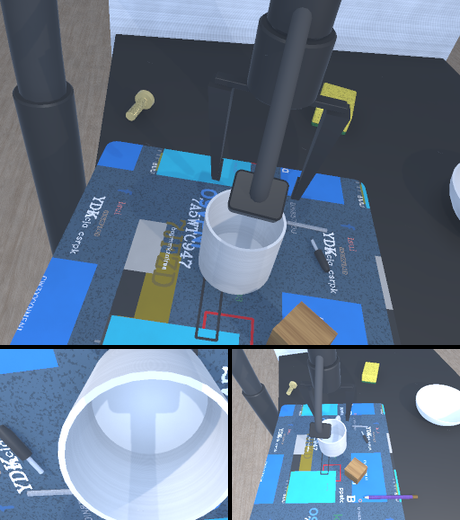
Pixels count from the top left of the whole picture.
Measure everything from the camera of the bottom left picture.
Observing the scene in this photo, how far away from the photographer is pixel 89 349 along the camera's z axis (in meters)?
0.183

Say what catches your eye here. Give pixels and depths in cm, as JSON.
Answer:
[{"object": "mug", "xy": [151, 437], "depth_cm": 20.2}, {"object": "plug", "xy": [16, 446], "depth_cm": 21.2}]

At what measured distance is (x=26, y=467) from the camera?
0.762ft

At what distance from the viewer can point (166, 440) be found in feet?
0.662

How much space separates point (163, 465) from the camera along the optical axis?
0.191 meters

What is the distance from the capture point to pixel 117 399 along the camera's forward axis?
0.191 metres

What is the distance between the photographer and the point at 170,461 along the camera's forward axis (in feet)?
0.630

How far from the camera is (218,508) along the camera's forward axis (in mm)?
234
